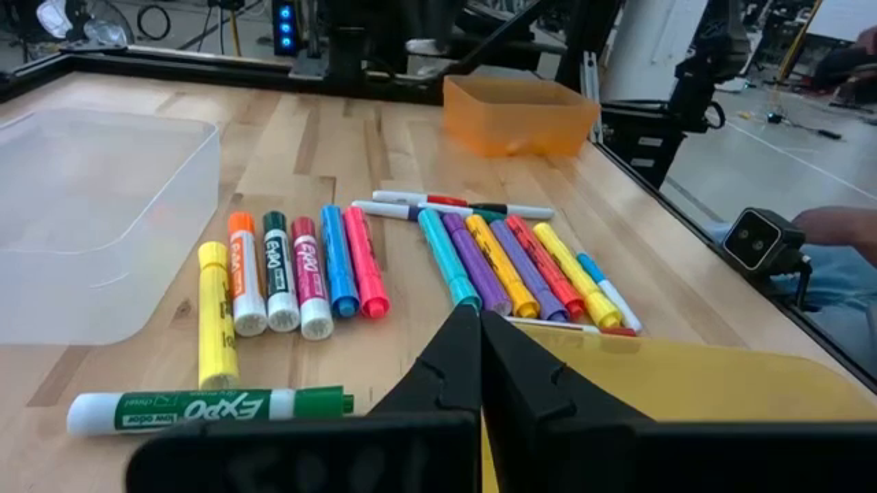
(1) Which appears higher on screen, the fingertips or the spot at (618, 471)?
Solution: the fingertips
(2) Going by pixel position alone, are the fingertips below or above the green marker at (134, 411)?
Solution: above
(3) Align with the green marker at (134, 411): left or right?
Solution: left
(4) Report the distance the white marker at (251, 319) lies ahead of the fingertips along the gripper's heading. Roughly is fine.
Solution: approx. 13cm
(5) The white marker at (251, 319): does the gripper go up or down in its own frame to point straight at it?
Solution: down
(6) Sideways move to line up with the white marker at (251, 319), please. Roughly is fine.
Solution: 12cm to the left
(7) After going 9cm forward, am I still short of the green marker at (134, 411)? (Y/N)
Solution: N
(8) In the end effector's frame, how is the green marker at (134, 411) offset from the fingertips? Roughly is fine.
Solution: 15cm to the left, 8cm down, 6cm forward
